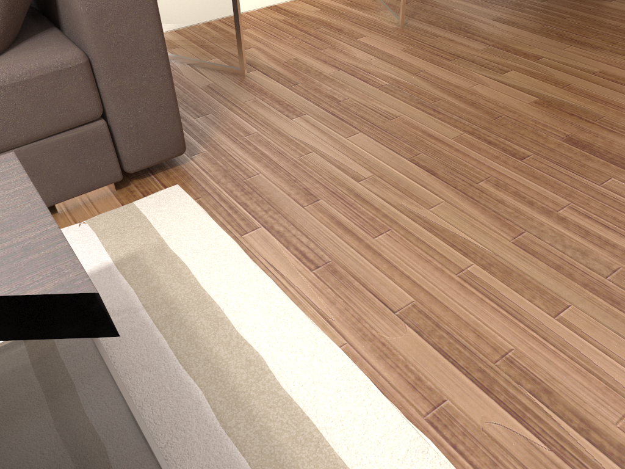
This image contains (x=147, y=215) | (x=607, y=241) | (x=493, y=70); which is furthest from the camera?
(x=493, y=70)

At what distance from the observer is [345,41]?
3.18 m

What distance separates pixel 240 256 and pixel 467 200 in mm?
846

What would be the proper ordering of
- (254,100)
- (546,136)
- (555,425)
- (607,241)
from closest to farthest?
(555,425)
(607,241)
(546,136)
(254,100)

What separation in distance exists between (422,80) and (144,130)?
1.46 m

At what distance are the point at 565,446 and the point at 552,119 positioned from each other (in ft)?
5.26

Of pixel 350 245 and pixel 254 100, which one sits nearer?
pixel 350 245

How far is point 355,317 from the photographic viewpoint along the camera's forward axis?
1547 millimetres

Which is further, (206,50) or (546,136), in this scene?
(206,50)

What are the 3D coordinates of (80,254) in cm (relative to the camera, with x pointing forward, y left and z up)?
(178, 76, -7)

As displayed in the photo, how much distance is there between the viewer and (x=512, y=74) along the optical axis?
277cm

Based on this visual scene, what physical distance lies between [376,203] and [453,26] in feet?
6.22

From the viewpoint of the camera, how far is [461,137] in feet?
7.55

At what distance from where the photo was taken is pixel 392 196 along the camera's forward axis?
1.99 meters

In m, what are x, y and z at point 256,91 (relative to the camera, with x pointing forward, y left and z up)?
(2.69, 0.28, 0.71)

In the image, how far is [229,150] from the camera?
227 cm

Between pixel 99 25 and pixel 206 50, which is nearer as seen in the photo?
pixel 99 25

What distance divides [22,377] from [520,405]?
112 cm

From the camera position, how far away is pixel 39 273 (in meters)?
0.91

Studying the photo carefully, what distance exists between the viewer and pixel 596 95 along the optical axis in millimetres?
2567

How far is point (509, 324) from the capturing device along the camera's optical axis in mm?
1514

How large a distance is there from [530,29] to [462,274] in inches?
88.3

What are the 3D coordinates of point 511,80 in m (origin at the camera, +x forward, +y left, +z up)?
(2.72, -1.00, 0.77)
